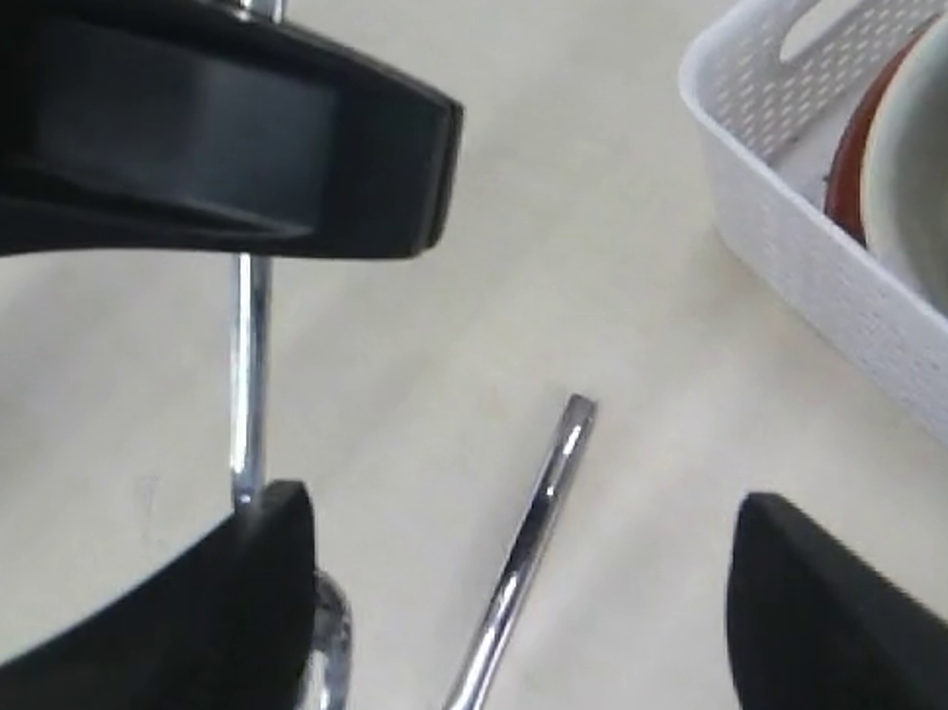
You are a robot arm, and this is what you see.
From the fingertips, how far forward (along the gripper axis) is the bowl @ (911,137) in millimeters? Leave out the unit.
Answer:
164
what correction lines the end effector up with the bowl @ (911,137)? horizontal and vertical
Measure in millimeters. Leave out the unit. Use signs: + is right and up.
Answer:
[113, 25]
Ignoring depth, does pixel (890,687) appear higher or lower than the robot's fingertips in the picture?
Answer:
lower
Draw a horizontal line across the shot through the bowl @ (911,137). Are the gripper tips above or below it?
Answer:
below
